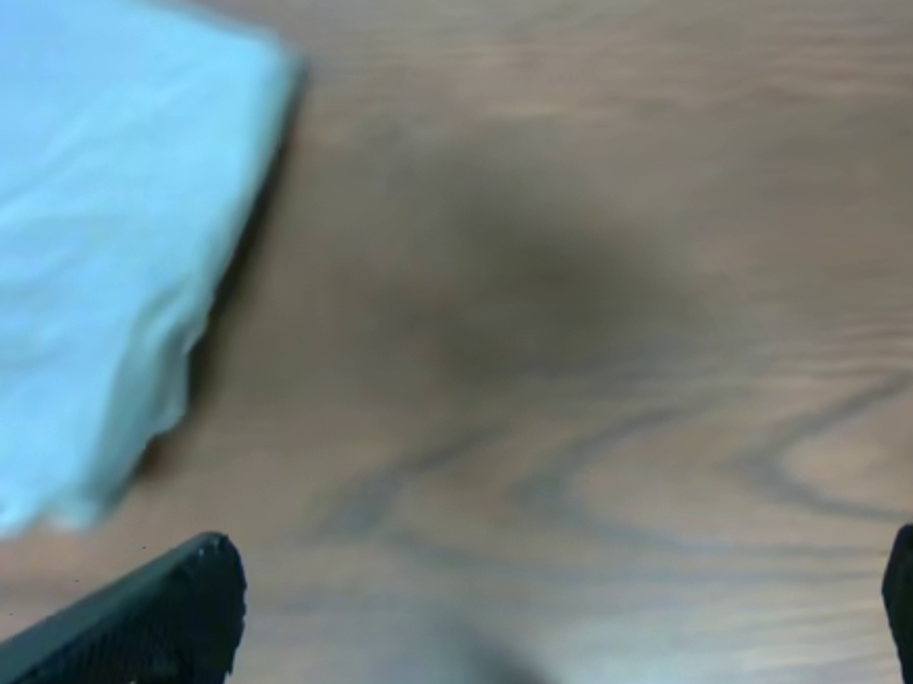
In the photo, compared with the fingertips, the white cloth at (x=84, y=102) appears higher.
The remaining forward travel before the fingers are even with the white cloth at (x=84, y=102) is 11.0 in.
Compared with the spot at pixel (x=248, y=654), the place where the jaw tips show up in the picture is higher.
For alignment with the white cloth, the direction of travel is left.
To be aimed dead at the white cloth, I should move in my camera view up.
